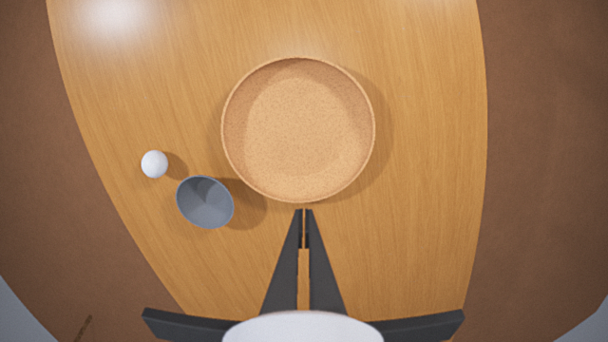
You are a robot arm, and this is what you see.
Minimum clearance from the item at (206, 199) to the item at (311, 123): 0.02 m
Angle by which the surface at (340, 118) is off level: 0 deg
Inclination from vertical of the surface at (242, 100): 59 deg
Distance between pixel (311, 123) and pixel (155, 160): 0.22 m
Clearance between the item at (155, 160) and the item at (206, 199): 0.03 m
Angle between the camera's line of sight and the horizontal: 65 deg
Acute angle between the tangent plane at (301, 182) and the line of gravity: 65 deg
